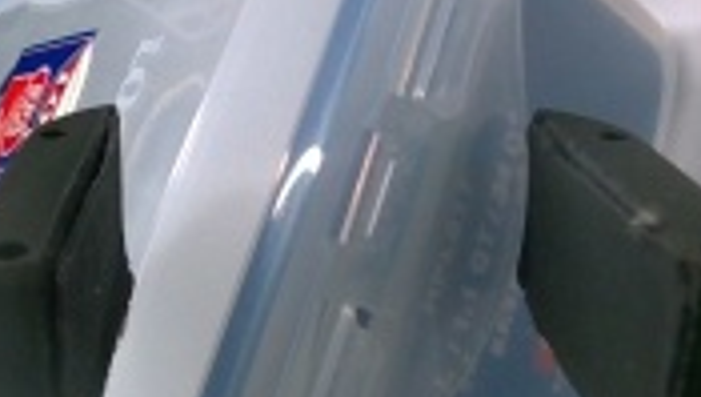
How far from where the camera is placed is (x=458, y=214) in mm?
93

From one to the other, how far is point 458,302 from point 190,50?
0.172ft

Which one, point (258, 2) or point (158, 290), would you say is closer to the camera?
point (158, 290)

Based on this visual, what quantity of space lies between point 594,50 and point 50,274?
0.087 metres

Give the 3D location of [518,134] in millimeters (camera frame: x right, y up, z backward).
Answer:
(17, 7, -91)

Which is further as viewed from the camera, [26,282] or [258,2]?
[258,2]

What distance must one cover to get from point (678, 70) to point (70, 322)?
4.23 inches

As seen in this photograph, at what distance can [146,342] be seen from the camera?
0.084m

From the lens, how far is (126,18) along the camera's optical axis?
0.463 feet

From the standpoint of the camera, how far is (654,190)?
0.257 feet

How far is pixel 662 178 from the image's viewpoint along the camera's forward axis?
0.080m

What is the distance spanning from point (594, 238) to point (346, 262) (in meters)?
0.023

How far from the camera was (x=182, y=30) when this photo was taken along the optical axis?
123 millimetres

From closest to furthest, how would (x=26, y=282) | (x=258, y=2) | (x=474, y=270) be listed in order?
(x=26, y=282) → (x=474, y=270) → (x=258, y=2)

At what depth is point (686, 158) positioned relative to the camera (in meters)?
0.136

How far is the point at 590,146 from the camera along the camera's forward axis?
0.285ft

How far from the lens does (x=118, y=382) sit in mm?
85

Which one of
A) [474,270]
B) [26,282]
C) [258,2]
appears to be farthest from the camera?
[258,2]

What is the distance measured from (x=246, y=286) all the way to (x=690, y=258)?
4.0cm

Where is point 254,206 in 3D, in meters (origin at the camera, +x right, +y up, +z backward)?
(-0.010, -0.001, -0.093)

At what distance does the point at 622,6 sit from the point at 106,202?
86 mm

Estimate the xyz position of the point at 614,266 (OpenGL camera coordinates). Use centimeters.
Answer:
(2.2, -0.6, -7.8)
